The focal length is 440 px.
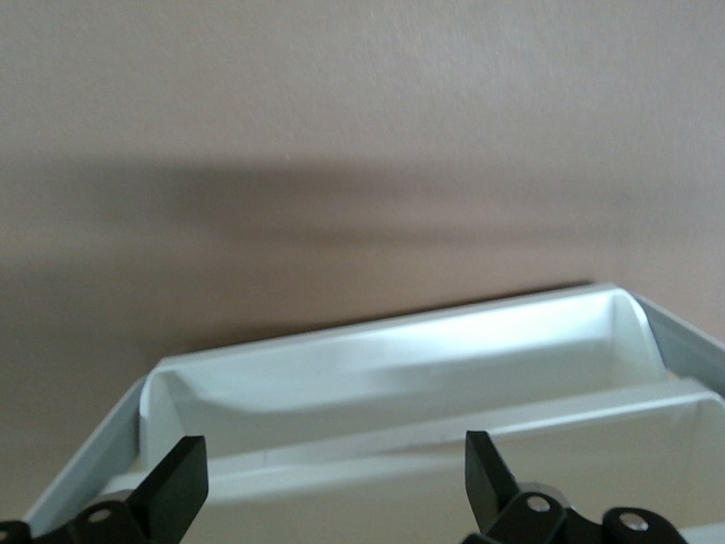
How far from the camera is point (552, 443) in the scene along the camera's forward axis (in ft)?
0.588

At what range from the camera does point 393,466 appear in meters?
0.178

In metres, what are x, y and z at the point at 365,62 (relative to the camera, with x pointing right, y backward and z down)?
(0.000, -0.201, -0.098)

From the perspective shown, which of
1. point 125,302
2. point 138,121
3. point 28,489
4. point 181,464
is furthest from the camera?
point 28,489

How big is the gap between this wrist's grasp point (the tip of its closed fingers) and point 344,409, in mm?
81

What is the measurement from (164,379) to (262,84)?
0.159m

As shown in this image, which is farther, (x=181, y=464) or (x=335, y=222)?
(x=335, y=222)

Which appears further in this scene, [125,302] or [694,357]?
[125,302]

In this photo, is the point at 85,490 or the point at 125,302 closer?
the point at 85,490

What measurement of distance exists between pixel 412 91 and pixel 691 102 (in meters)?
0.139

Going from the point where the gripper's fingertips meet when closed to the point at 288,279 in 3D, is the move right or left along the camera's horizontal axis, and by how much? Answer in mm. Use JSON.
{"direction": "left", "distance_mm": 32}

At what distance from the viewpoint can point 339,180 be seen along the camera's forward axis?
0.220 m

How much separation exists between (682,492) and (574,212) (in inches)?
5.43

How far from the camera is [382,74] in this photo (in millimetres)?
203

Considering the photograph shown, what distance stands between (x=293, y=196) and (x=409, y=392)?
12.2cm

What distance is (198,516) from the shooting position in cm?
17.8

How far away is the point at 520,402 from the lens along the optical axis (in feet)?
0.809

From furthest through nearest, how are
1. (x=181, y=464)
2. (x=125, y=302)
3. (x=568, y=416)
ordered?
(x=125, y=302)
(x=568, y=416)
(x=181, y=464)

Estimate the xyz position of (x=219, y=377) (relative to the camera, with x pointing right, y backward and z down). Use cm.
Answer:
(-7.9, -23.7, 5.5)

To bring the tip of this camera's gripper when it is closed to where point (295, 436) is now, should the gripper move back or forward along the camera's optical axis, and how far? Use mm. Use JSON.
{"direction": "forward", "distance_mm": 85}

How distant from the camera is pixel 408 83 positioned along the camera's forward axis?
20.5cm

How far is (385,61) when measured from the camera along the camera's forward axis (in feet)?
0.661

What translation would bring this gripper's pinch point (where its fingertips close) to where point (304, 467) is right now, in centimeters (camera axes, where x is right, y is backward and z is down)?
(-1.5, -1.3, 1.5)

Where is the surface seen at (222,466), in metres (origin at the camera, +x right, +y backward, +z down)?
(-0.059, -0.180, 0.078)

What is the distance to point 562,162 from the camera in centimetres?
22.2

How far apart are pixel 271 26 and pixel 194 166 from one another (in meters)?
0.073

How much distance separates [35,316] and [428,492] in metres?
0.224
